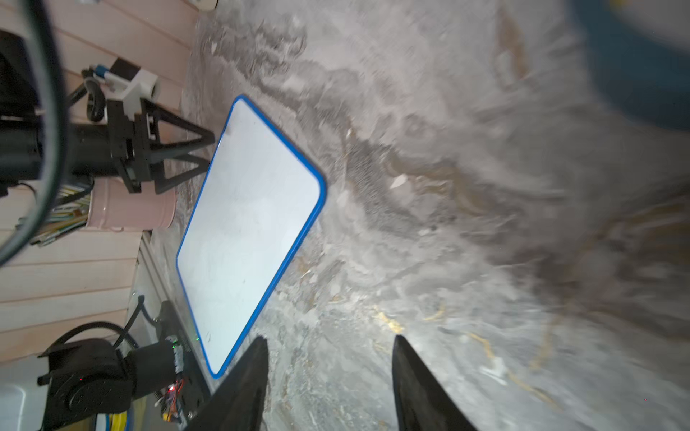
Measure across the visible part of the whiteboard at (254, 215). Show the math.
True span ≈ 30.8 cm
Opposite edges: (203, 353), (284, 137)
Span in the image = √((284 − 203)² + (353 − 137)²) = 231 px
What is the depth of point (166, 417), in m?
0.368
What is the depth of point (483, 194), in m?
0.144
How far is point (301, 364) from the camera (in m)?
0.230
